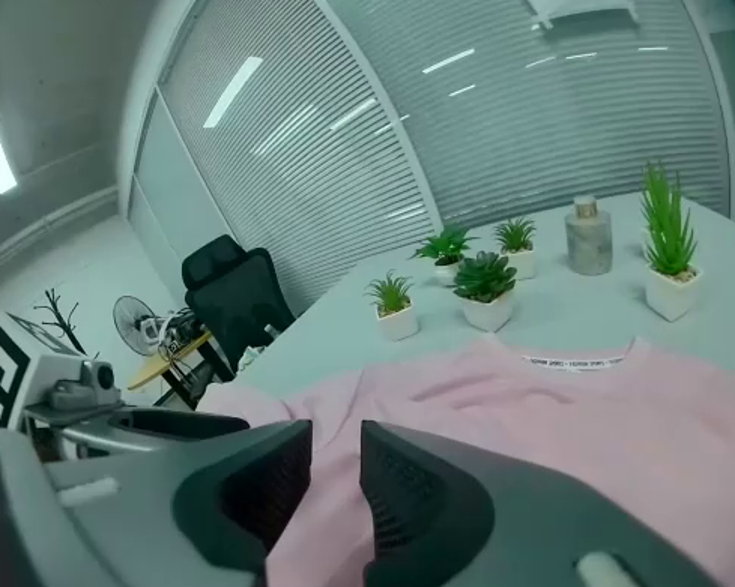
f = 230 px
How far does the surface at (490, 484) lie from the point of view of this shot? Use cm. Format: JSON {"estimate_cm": 4.9}
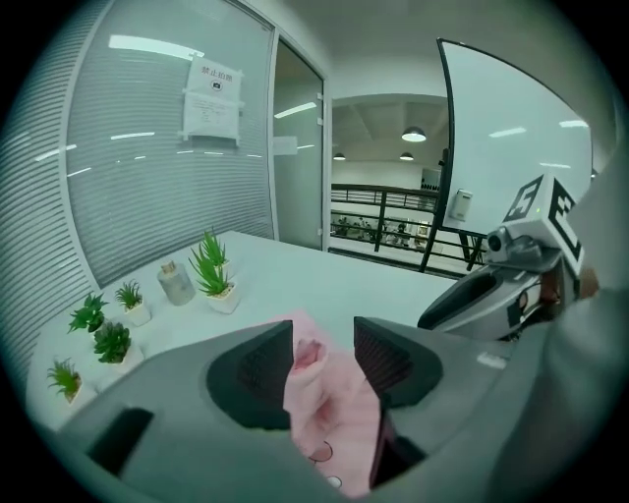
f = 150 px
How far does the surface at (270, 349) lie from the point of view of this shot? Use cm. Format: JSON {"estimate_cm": 6.5}
